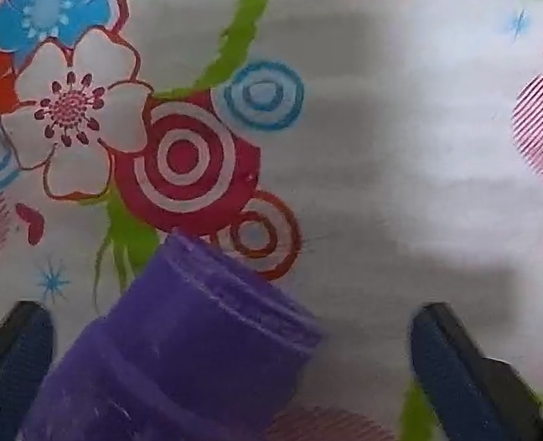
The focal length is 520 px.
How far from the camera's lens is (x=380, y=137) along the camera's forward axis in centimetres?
16.1

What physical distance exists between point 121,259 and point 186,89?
67mm

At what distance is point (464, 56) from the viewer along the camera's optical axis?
0.153m

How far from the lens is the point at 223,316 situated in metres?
0.121

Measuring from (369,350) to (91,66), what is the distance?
0.486 feet

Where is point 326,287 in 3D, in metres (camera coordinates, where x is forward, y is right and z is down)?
(0.165, 0.018, 0.022)

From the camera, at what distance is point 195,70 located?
17.8 cm

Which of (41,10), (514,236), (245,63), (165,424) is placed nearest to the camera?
(165,424)

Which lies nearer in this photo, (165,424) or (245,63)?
(165,424)

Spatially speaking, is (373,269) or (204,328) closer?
(204,328)

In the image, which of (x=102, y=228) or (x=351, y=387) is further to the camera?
(x=102, y=228)

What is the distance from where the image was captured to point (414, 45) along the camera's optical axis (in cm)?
15.8

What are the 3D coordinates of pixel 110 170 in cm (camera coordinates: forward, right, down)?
(18.5, -6.0, -1.8)

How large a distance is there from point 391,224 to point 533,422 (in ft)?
0.295

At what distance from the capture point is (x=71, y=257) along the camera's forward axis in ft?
0.625

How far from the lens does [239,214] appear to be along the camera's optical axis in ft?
0.568

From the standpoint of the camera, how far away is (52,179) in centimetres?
19.3

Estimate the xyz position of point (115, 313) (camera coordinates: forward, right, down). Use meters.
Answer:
(0.129, -0.040, 0.025)

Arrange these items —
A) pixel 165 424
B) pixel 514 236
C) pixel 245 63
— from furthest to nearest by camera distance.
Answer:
pixel 245 63 → pixel 514 236 → pixel 165 424

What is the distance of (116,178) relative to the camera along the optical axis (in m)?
0.185

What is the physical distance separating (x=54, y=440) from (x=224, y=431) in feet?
0.147

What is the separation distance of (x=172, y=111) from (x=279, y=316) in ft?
0.298
